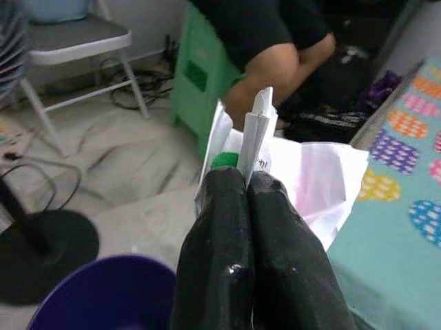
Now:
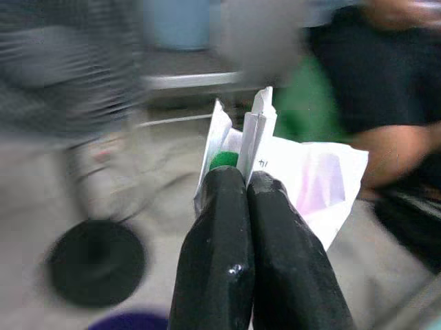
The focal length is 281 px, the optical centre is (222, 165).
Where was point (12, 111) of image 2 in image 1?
out of view
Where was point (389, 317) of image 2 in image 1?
hidden
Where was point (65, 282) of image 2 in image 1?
[14, 282]
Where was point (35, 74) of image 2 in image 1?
out of view
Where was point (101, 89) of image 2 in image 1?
out of view
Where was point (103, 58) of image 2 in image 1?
out of view
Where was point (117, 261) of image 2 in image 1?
[65, 245]
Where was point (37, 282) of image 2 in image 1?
out of view
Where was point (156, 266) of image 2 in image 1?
[107, 237]
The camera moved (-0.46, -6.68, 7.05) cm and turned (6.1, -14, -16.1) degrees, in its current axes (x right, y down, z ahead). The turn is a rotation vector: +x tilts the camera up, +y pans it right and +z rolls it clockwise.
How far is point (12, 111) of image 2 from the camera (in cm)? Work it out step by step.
In image 1: out of view, so can't triangulate
Depth ≈ 34.6 cm
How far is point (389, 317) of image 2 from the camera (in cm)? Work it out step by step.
In image 1: hidden, so can't triangulate
Depth ≈ 86.7 cm
